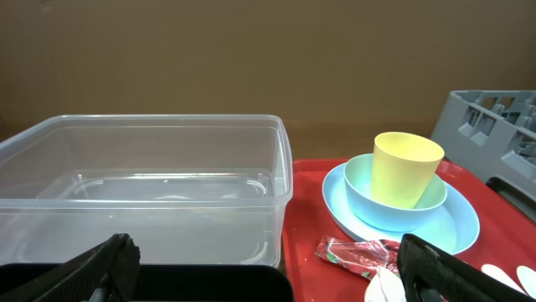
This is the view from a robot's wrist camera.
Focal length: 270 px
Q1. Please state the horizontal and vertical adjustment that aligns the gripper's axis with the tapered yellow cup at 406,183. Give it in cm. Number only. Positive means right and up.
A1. 16.0, -9.8

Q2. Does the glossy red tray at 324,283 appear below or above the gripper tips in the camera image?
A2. Below

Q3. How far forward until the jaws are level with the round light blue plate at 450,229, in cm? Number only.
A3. 18.3

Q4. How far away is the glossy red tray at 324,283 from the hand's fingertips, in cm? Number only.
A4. 21.0

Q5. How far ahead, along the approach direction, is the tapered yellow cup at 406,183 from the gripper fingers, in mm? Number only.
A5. 195

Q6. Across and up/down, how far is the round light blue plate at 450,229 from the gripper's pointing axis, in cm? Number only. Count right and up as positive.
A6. 22.3, -15.7

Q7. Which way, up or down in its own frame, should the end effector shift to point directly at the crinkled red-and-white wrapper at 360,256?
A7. down

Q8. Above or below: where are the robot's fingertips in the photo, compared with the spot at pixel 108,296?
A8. Above

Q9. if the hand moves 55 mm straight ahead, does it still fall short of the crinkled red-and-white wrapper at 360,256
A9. Yes

